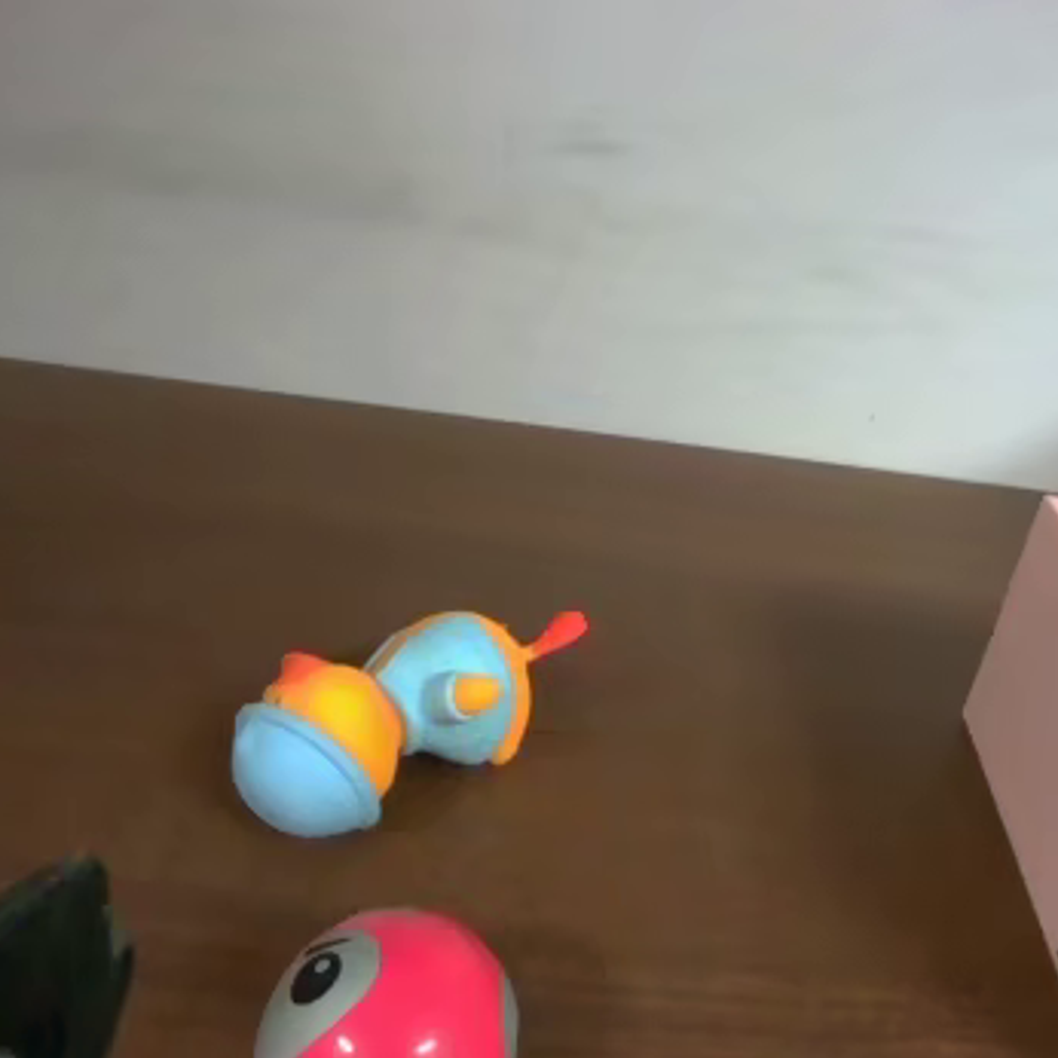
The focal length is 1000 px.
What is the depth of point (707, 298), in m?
0.587
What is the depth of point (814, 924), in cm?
31.3
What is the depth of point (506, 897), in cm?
30.9
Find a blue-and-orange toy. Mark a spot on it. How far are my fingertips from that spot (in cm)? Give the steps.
Where the fingertips would meet: pixel (593, 904), depth ~ 9.5 cm
Blue-and-orange toy: pixel (435, 701), depth ~ 32.9 cm
Forward = object depth - fingertip depth = 32.9 - 9.5 = 23.4 cm
Right of the fingertips ~ -5.5 cm
Down from the fingertips ~ 1.5 cm
Distance = sqrt(forward**2 + right**2 + down**2) = sqrt(23.4**2 + (-5.5)**2 + 1.5**2) = 24.1 cm
